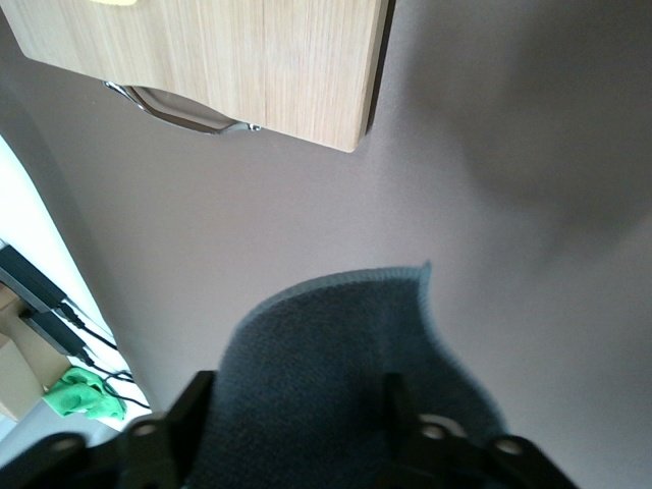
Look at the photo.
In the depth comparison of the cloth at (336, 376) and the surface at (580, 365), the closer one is the cloth at (336, 376).
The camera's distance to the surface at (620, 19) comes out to 6 inches.
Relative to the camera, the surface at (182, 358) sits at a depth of 21 inches.
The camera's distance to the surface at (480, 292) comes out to 10 inches.
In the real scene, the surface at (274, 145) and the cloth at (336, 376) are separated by 6 inches, point to point.
